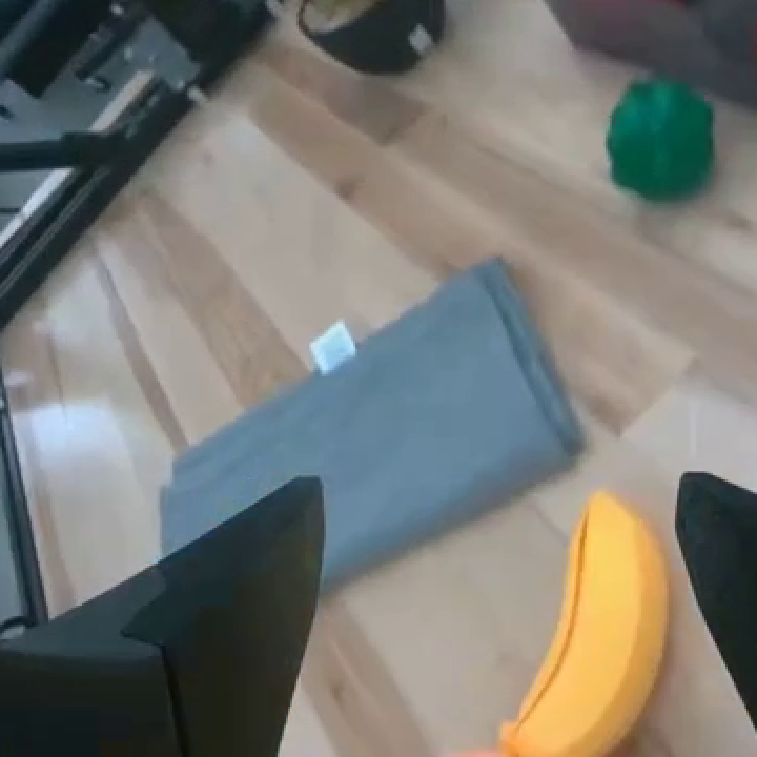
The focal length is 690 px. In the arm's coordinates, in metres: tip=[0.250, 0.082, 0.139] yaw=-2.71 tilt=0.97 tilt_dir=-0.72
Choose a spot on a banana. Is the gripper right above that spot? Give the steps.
Banana: pixel (606, 619)
Where the gripper would land: (710, 632)
Gap right in the image ~ -0.026 m
Gap up in the image ~ 0.002 m
Image right, in the arm's axes = (cos(yaw), sin(yaw)) = (cos(-2.71), sin(-2.71)) = (-0.908, -0.418)
Image up, in the arm's axes = (-sin(yaw), cos(yaw)) = (0.418, -0.908)
Move = gap right * image right + gap up * image up = -0.026 * (-0.908, -0.418) + 0.002 * (0.418, -0.908) = (0.024, 0.009) m
New position = tip + move = (0.250, 0.082) + (0.024, 0.009) = (0.274, 0.091) m
Length of the move = sqrt(0.024**2 + 0.009**2) = 0.026 m
Lined up (within 0.02 m)? 0.026 >= 0.02, so no
